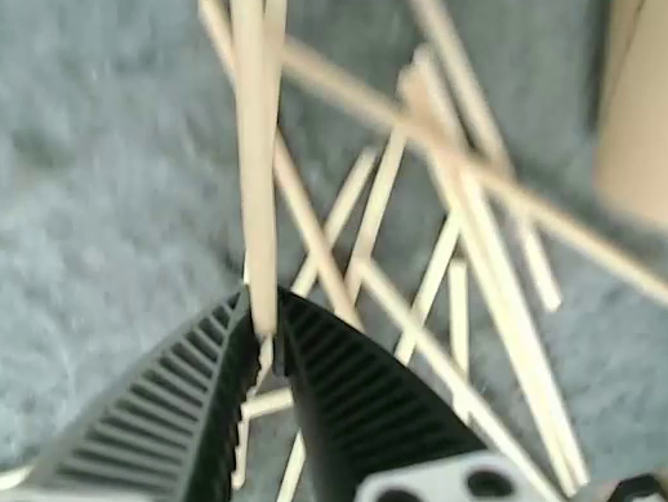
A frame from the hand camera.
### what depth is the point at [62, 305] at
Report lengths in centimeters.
18.4 cm.

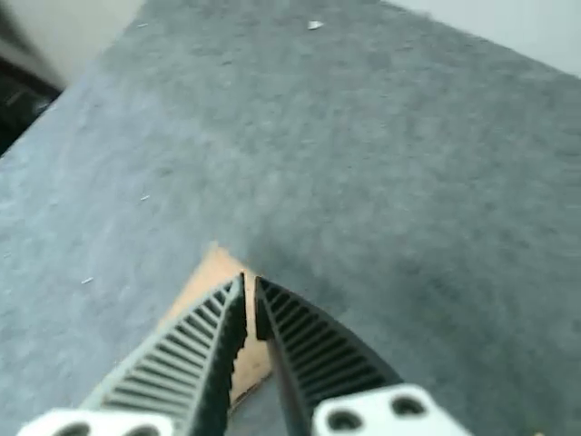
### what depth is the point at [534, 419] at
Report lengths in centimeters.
23.7 cm.

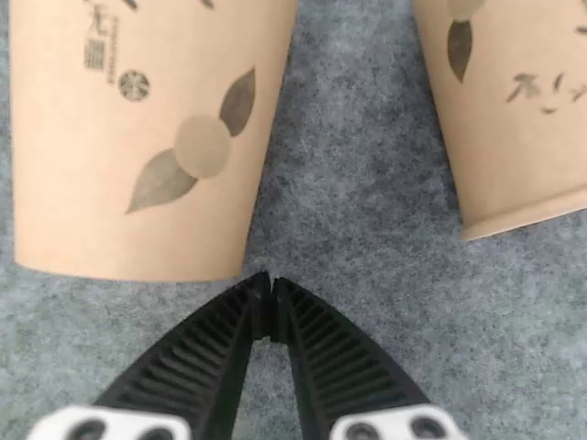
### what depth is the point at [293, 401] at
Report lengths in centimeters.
13.4 cm.

